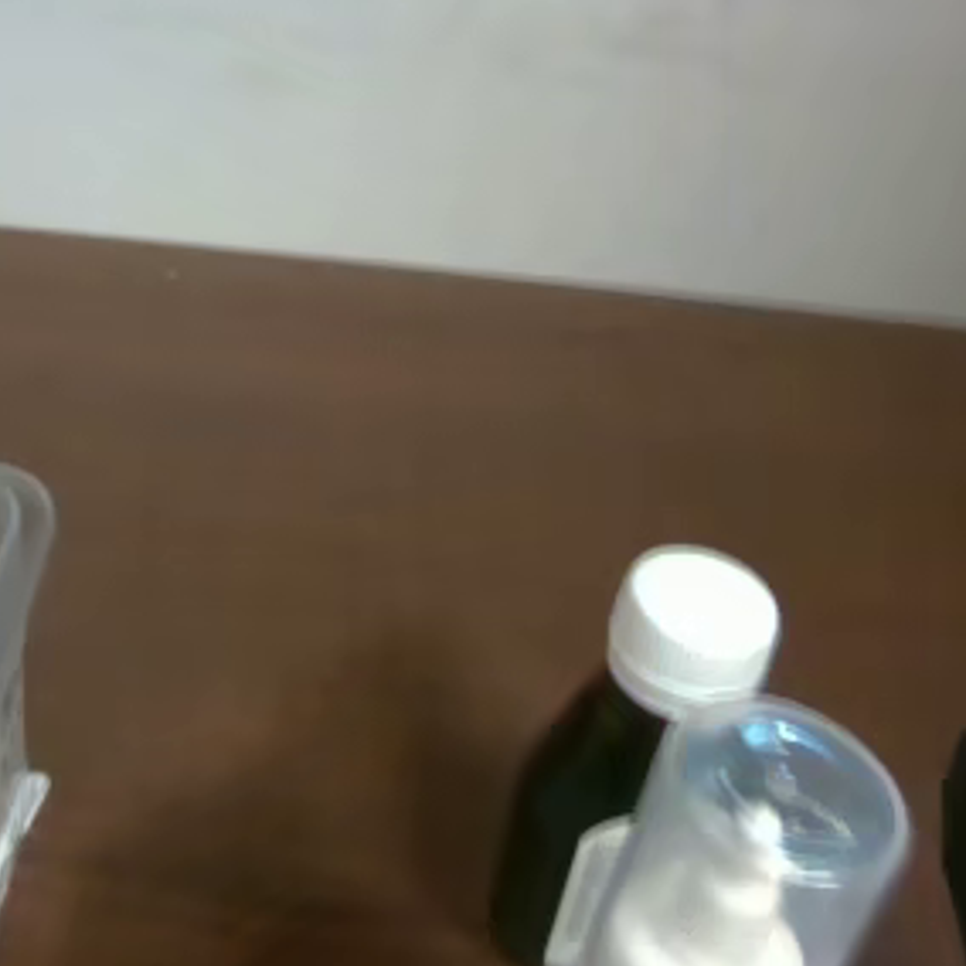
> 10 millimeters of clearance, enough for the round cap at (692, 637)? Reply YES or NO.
NO
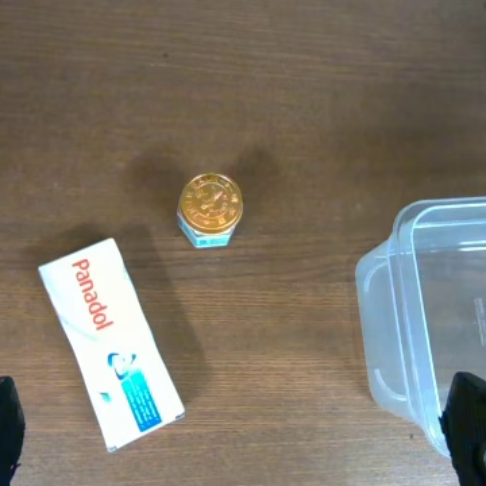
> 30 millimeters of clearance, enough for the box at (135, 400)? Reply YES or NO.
NO
